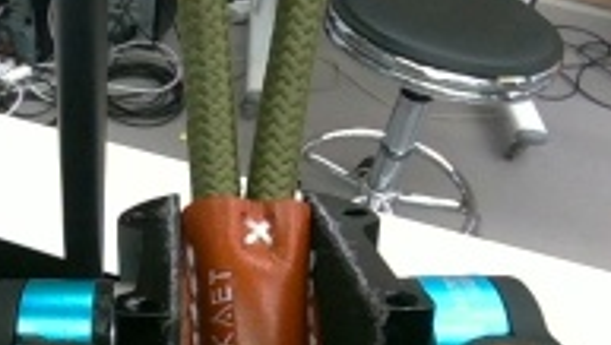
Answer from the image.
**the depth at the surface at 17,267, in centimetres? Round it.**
In this image, the depth of the surface at 17,267 is roughly 22 centimetres.

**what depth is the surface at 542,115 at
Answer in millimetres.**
Along the camera's viewing axis, the surface at 542,115 is 1812 millimetres out.

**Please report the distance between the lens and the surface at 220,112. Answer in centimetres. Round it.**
The surface at 220,112 appears at a camera distance of 9 centimetres.

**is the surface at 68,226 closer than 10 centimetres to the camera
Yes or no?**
No

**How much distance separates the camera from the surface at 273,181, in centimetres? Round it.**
The distance from the camera to the surface at 273,181 is 9 centimetres.

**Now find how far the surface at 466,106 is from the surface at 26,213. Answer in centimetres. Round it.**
The Euclidean distance from the surface at 26,213 to the surface at 466,106 measures 158 centimetres.

